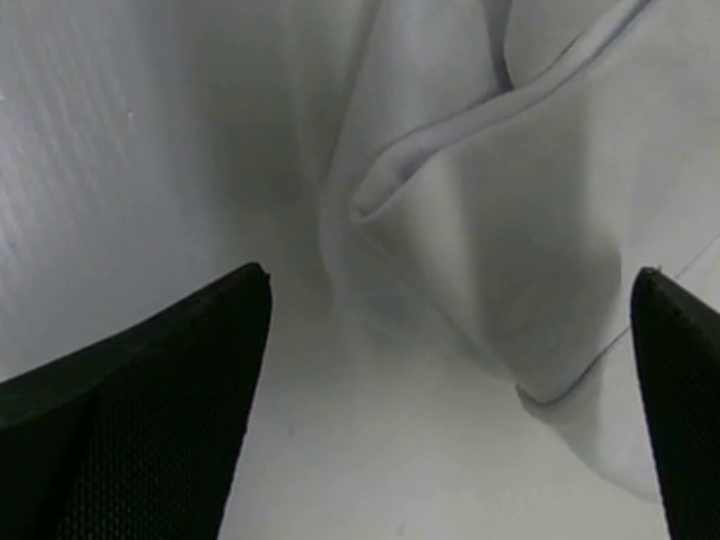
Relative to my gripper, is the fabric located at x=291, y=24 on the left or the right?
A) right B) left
B)
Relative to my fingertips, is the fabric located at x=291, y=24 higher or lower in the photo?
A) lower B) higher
B)
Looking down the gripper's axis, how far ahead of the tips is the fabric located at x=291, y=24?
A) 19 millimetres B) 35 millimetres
B)
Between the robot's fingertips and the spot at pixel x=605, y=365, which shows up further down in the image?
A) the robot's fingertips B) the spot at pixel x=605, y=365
B)
